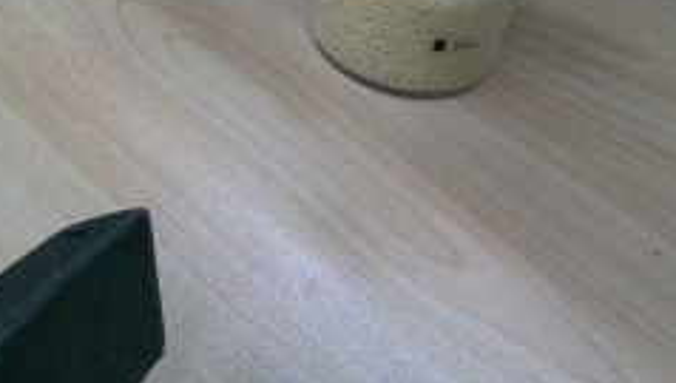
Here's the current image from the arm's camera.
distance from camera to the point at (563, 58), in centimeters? About 20.0 cm
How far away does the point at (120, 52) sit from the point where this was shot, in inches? About 6.7 in
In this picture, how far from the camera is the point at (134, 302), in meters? About 0.085 m
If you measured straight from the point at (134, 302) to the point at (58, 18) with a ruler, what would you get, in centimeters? About 12.1 cm
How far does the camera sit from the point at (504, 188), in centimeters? About 15.7 cm
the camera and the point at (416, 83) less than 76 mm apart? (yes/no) No
